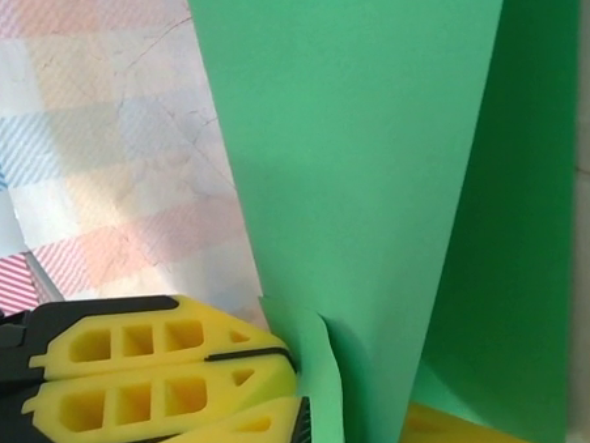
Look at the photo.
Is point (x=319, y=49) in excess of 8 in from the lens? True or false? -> False
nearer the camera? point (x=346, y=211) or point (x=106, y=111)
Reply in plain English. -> point (x=346, y=211)
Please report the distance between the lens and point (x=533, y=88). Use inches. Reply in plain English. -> That's 3 in.
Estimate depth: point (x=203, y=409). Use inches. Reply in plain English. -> I'd estimate 5 in.
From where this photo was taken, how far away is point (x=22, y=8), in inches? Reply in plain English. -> 12 in from the camera.
